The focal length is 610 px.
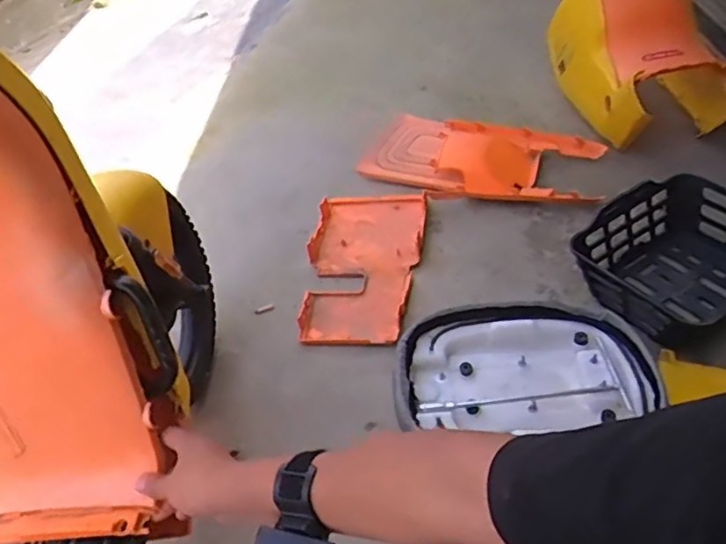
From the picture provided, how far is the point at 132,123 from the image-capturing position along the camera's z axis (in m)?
1.91

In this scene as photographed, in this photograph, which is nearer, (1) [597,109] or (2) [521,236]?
(2) [521,236]

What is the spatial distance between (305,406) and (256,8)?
187.9 centimetres

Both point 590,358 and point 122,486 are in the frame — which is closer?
point 122,486

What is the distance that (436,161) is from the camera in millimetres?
1412

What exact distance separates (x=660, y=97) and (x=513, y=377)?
1.00 metres

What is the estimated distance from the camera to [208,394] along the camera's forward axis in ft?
3.44

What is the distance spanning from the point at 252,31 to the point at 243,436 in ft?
5.61

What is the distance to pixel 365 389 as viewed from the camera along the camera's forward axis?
3.288ft

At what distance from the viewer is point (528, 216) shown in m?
1.31

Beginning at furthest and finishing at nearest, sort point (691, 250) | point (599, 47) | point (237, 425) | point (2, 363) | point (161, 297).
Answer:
1. point (599, 47)
2. point (691, 250)
3. point (237, 425)
4. point (161, 297)
5. point (2, 363)

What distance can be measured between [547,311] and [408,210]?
0.44 m

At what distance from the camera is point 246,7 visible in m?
2.41

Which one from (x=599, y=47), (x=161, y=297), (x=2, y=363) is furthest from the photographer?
(x=599, y=47)

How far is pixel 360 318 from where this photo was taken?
113.0cm

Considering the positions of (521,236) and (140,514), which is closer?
(140,514)

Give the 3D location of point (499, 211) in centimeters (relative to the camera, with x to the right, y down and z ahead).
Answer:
(29.3, -13.0, 132.4)

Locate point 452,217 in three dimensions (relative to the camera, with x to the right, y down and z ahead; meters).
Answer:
(0.191, -0.117, 1.311)

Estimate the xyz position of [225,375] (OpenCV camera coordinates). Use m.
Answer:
(-0.242, 0.181, 1.074)

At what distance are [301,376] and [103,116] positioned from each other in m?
1.26

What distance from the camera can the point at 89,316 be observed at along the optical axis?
22.20 inches

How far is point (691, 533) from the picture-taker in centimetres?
26.5

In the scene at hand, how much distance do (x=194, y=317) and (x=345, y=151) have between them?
64.4cm
